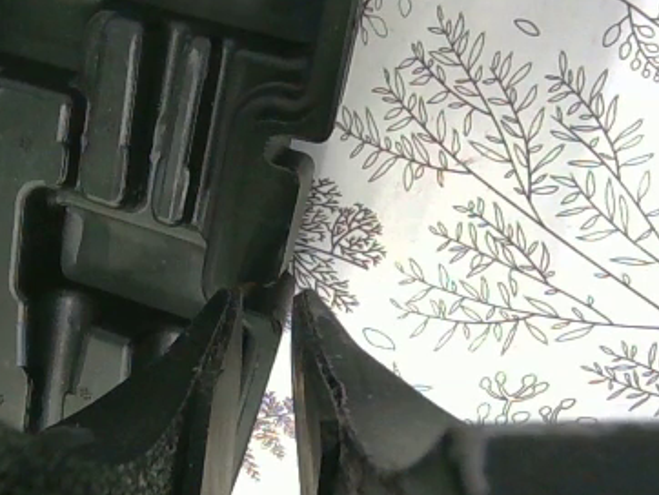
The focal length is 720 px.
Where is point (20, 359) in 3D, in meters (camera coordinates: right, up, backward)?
(-0.081, -0.029, -0.181)

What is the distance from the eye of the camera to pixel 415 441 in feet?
0.240

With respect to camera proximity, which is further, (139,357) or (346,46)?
(139,357)

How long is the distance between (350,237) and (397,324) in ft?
0.085

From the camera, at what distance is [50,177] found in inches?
6.34

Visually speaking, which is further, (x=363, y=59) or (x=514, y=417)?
(x=514, y=417)

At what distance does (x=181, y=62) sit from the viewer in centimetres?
14.7

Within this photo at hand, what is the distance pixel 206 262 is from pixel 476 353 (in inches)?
2.86

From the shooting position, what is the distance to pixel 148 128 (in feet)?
0.513

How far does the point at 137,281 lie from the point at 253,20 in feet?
0.231

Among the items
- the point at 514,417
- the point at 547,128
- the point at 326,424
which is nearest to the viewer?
the point at 326,424

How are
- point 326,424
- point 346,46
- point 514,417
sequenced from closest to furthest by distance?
1. point 326,424
2. point 346,46
3. point 514,417

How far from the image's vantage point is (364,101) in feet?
0.550

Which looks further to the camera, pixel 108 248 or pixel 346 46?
pixel 108 248

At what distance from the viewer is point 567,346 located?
0.179 meters

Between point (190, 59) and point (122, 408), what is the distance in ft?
0.277

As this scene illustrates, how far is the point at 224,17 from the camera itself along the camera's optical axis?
0.488 feet

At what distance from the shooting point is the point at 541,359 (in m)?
0.182

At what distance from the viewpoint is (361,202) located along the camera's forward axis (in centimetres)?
17.6

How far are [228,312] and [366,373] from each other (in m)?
0.039

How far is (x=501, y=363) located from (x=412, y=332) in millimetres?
23

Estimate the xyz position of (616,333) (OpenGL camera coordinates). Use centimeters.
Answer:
(6.8, -2.0, -17.6)

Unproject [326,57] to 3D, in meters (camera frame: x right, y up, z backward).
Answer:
(-0.001, 0.037, -0.136)
